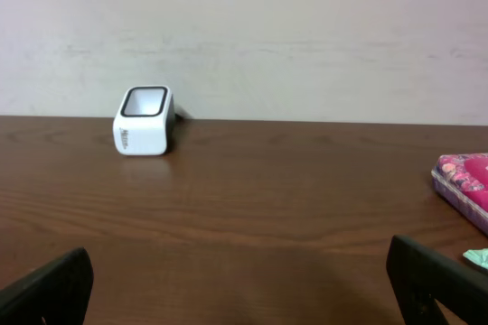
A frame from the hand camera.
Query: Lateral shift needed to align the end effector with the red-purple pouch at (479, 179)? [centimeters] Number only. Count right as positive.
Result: 28.0
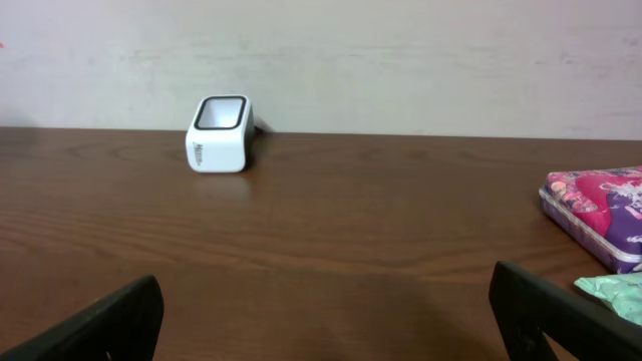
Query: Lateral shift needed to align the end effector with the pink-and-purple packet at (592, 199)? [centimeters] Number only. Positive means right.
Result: 28.0
